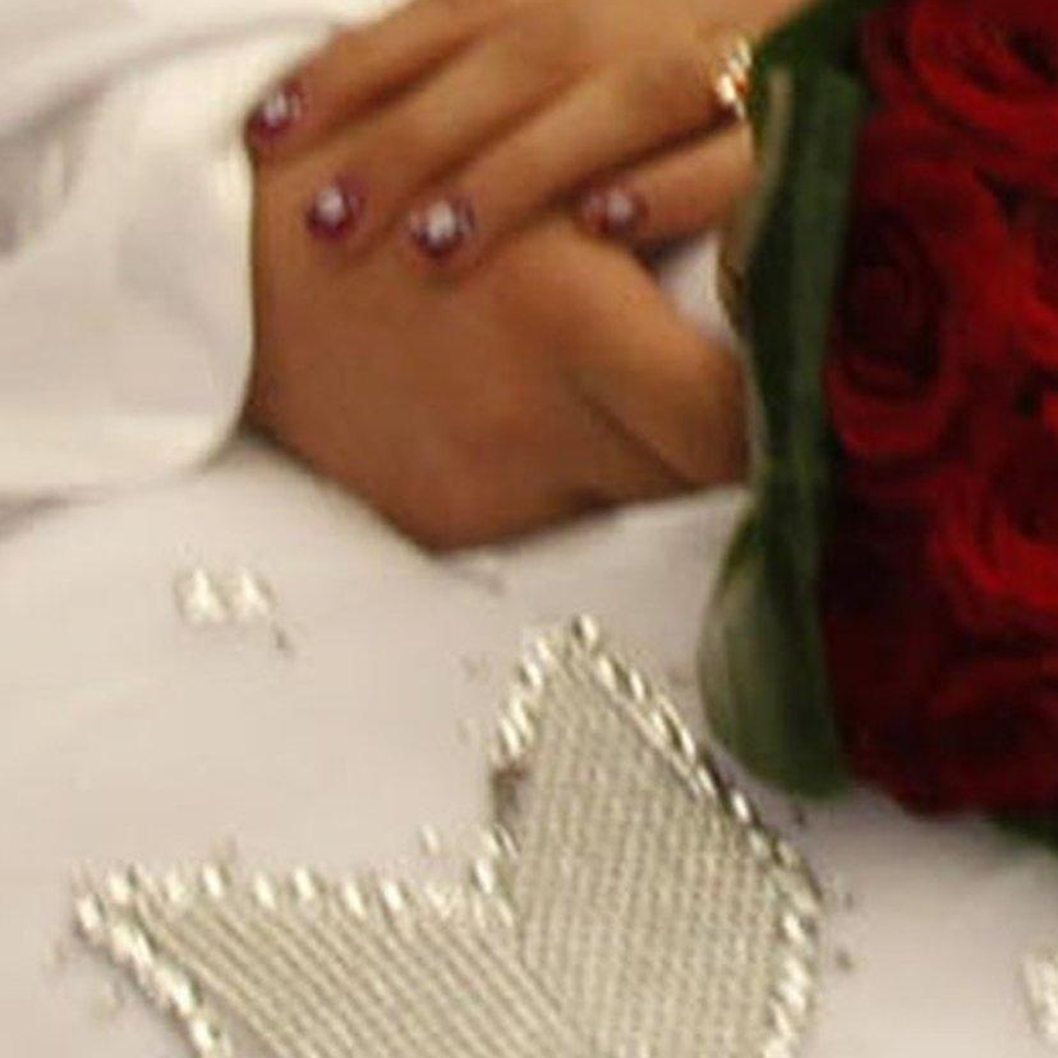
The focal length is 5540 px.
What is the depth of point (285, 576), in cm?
127.6
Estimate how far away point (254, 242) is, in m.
1.304
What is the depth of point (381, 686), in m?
1.248
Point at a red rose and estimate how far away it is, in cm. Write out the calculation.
Pixel: (912, 302)
Edge pixels: (892, 464), (933, 152)
Size in pixels = sqrt((933 - 892)^2 + (464 - 152)^2) = 315 px
Physical size: about 6.4 cm
Distance = focal length * physical size / size in pixels = 5540 * 6.4 / 315 = 112.6 cm
